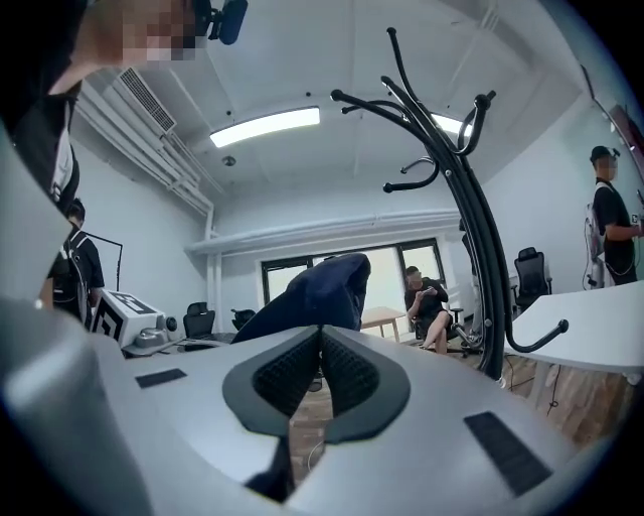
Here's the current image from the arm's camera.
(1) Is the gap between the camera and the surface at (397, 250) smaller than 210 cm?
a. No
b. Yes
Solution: a
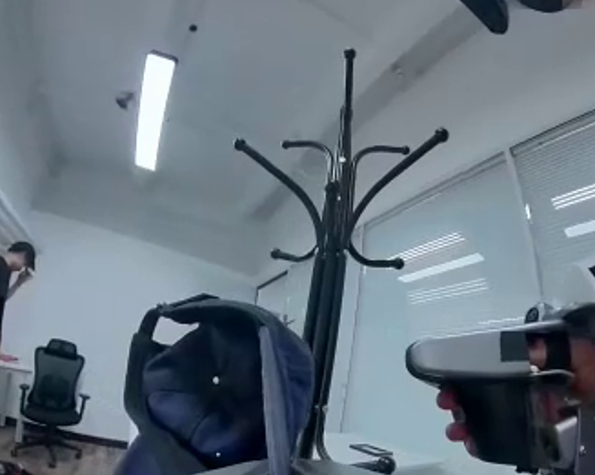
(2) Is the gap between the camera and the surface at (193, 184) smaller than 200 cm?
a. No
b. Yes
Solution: a
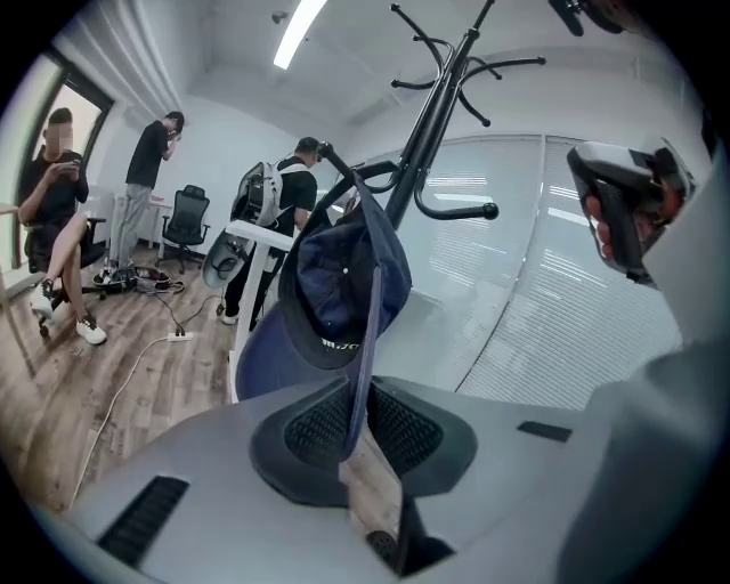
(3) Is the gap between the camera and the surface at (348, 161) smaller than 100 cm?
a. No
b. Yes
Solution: a
